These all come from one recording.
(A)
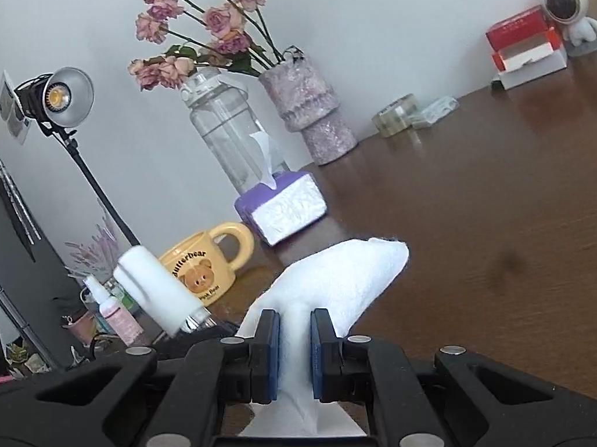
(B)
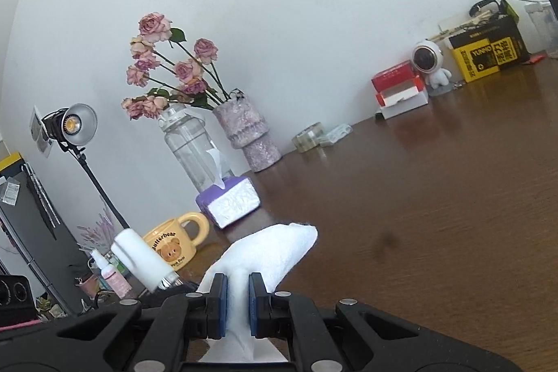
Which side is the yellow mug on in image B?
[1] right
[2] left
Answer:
[2] left
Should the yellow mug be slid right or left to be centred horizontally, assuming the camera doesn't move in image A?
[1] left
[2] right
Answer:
[2] right
